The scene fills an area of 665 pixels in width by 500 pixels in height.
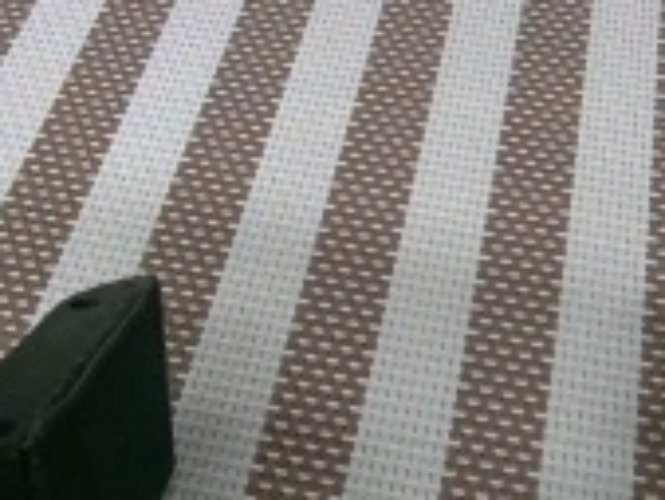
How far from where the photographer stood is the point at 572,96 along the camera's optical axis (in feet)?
0.442

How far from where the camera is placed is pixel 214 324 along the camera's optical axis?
0.114 meters

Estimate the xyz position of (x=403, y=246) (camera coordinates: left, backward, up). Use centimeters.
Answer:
(-1.0, -12.0, 0.0)

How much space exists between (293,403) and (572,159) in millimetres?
56

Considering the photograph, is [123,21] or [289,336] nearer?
[289,336]

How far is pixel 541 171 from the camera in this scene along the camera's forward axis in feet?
0.416

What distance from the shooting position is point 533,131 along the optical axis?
13.1 cm

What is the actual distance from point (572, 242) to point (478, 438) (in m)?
0.033

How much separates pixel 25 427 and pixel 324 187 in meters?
0.069

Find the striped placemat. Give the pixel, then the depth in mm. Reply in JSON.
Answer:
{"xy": [485, 76], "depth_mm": 137}

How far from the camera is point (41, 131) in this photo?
13.3 cm

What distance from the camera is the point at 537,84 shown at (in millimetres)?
136

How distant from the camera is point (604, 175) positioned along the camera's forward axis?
0.126 metres

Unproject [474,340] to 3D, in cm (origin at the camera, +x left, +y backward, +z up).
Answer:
(-1.9, -11.2, -1.2)

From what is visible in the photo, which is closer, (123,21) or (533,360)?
(533,360)

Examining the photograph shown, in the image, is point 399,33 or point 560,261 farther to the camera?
point 399,33

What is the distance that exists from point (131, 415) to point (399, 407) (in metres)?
0.038

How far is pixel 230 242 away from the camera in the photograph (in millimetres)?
121
